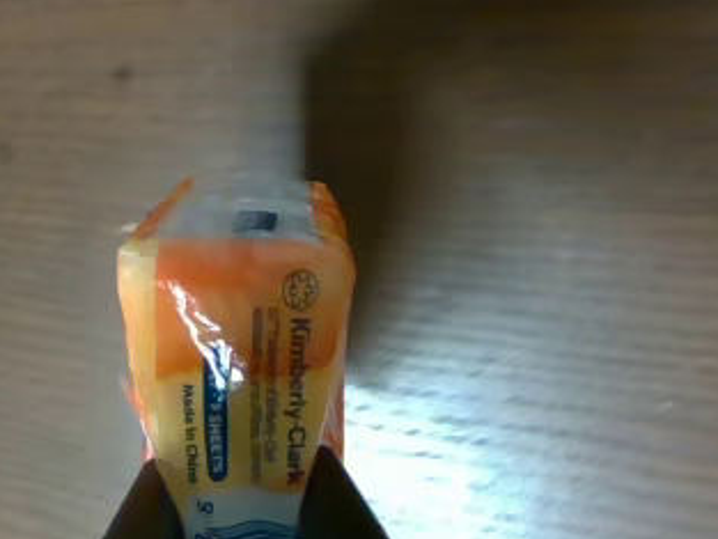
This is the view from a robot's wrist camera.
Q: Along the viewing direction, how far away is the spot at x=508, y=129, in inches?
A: 5.9
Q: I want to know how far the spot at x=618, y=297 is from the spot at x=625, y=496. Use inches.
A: 1.7
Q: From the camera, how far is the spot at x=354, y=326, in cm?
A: 16.5
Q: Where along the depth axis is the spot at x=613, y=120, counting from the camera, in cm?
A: 14.5
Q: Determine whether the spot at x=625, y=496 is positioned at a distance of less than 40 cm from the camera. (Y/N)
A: Y
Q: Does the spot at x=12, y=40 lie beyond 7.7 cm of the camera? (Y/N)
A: Y
